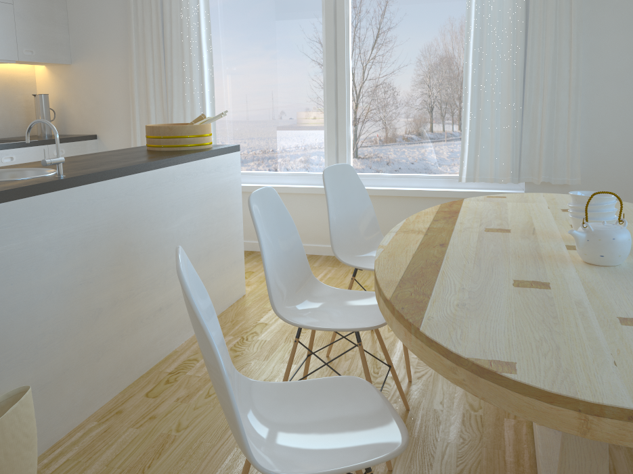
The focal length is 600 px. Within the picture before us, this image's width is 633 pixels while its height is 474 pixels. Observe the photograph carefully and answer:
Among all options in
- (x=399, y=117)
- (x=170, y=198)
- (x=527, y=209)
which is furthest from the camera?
(x=399, y=117)

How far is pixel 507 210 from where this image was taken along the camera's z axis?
2.58 m

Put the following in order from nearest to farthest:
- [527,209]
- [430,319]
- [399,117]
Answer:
[430,319] < [527,209] < [399,117]

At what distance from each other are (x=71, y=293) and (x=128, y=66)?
3064mm

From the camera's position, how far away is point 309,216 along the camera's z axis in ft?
15.4

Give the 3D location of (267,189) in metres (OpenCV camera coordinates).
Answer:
(-0.18, -0.18, 2.22)

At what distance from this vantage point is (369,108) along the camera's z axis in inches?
175

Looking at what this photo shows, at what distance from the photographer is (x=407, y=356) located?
2.66 meters

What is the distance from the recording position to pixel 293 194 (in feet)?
15.4

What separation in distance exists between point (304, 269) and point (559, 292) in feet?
3.53

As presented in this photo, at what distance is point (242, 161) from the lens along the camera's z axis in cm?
485

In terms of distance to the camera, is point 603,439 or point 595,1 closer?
point 603,439

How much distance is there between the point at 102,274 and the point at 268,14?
9.36 feet

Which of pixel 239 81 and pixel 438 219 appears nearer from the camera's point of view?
pixel 438 219

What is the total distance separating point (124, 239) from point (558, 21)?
10.0ft

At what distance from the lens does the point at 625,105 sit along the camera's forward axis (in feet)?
12.7

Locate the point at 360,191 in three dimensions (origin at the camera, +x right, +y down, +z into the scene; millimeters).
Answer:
(221, -232, 3006)

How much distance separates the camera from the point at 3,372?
1958 millimetres

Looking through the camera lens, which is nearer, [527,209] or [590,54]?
[527,209]

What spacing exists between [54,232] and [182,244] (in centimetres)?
93

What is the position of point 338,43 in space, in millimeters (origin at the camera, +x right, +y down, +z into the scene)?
(162, -1443, 4383)

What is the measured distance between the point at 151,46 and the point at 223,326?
8.45 ft

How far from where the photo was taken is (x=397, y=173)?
178 inches
